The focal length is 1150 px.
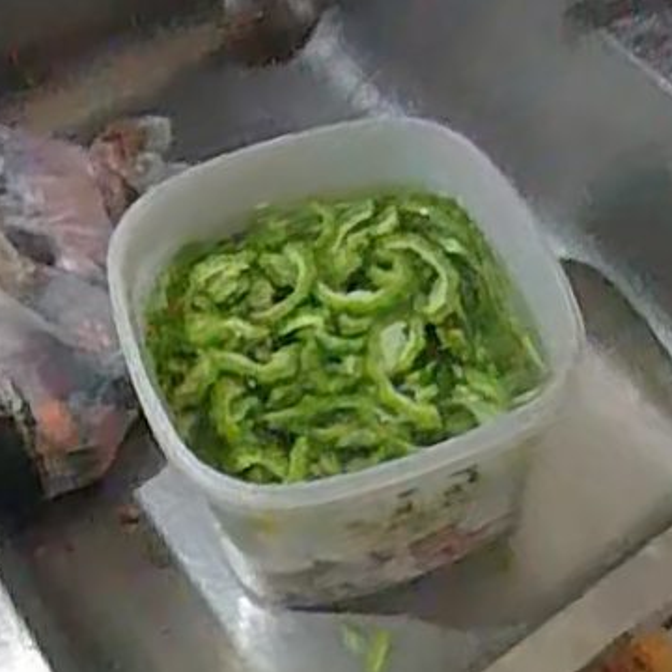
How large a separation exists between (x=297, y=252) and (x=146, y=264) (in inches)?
3.37

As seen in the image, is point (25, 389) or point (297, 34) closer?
point (25, 389)

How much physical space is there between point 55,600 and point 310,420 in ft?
0.706

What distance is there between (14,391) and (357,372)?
0.658 ft

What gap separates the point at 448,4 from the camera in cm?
83.7

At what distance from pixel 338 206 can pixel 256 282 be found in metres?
0.068

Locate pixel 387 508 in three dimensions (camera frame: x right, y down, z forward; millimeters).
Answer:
(25, 84, 559)

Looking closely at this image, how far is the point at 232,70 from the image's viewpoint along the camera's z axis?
2.887 ft

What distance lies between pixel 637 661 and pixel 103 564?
1.165 feet

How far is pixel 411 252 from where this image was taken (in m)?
0.649

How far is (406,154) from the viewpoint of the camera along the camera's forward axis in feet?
2.131

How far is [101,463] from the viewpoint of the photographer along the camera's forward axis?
683 mm

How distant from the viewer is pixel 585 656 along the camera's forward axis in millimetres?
466

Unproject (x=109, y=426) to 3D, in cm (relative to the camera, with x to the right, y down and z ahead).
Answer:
(-13.2, 5.3, 67.1)

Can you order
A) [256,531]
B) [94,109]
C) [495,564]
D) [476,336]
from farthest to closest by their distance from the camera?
[94,109]
[495,564]
[476,336]
[256,531]

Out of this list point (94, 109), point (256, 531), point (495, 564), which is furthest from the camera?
point (94, 109)

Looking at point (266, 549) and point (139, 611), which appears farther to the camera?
point (139, 611)

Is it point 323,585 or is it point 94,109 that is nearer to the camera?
point 323,585

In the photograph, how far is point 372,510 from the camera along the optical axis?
1.824ft

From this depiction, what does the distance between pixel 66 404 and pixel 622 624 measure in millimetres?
343

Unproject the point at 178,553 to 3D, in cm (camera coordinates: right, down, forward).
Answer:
(-9.4, 13.0, 68.5)

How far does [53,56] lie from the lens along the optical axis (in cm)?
85.3

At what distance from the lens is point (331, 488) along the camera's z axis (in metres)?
0.524
